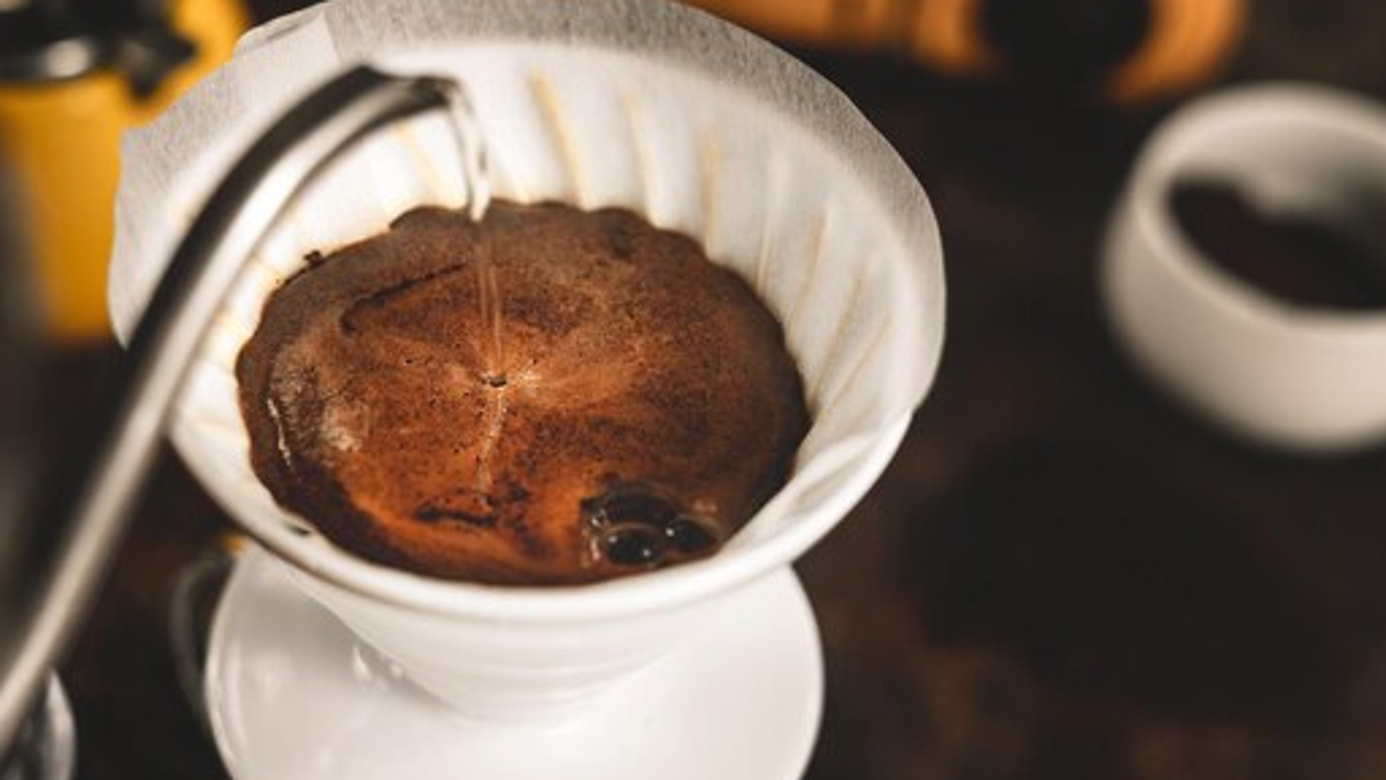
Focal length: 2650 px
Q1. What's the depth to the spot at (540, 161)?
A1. The camera is 0.416 meters from the spot at (540, 161).

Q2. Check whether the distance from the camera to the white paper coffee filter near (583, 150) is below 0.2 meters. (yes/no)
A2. No

